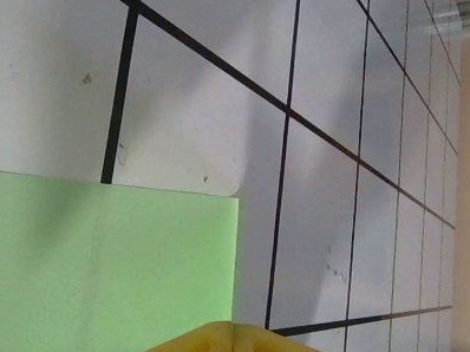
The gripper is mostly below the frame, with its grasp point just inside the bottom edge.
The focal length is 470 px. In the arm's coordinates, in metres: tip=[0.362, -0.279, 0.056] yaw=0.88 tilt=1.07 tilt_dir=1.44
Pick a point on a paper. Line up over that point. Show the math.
Paper: pixel (99, 272)
Spot straight below the gripper: (77, 315)
Gap right in the picture ≈ 0.007 m
Gap up in the picture ≈ 0.009 m
Picture right, in the arm's axes = (cos(yaw), sin(yaw)) = (cos(0.88), sin(0.88)) = (0.637, 0.771)
Picture up, in the arm's axes = (-sin(yaw), cos(yaw)) = (-0.771, 0.637)
Move = gap right · picture right + gap up · picture up = 0.007 · (0.637, 0.771) + 0.009 · (-0.771, 0.637) = (-0.002, 0.011) m
New position = tip + move = (0.362, -0.279) + (-0.002, 0.011) = (0.360, -0.268) m
Length of the move = √((-0.002)² + 0.011²) = 0.011 m
Lined up already (within 0.02 m)? 0.011 < 0.02, so yes
